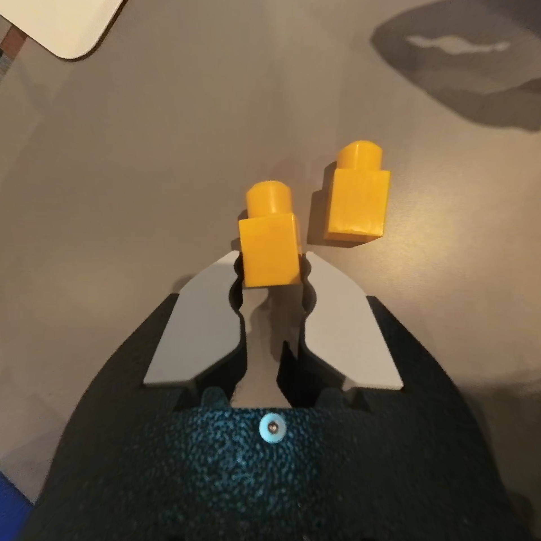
Depth reading at the yellow one-stud block at pixel <268, 248>? Report lengths in inches.
Answer: 4.9
which is nearer, the spot at <353, 354> or the spot at <263, 362>
Answer: spot at <353, 354>
So which is further, the spot at <55, 359> or the spot at <463, 386>?
Answer: spot at <55, 359>
What distance is the spot at <148, 255> from the camera at? Report lengths in inches.
Answer: 7.3
When you look at this picture and think about how far things are from the camera, which would you say is nearer, the spot at <93, 137> or the spot at <481, 28>?
Answer: spot at <481, 28>
Please compute the straight-line distance between the spot at <93, 137> and the yellow one-stud block at pixel <268, 248>. Report lengths in inches.
Answer: 7.5
I'd like to know the distance between the spot at <463, 386> and the spot at <353, 354>. Report lengths in inches.
Answer: 5.7
